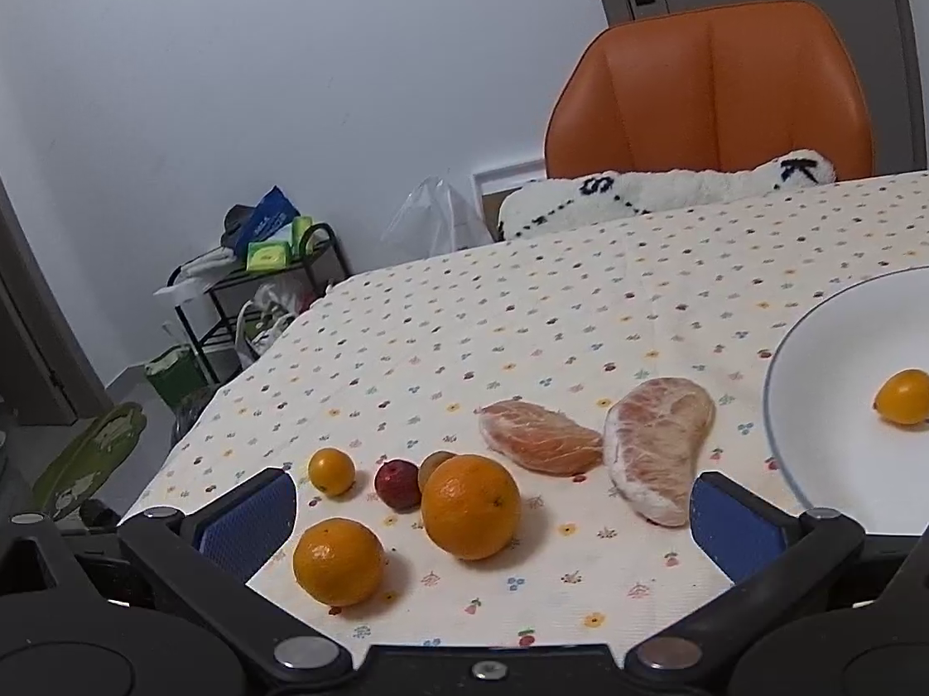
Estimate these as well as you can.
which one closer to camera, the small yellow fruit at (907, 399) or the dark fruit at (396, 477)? The small yellow fruit.
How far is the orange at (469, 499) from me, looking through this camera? Around 9.4 inches.
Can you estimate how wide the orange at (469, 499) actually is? Around 1.6 inches.
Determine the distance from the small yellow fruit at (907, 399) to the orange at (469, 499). Around 7.4 inches.
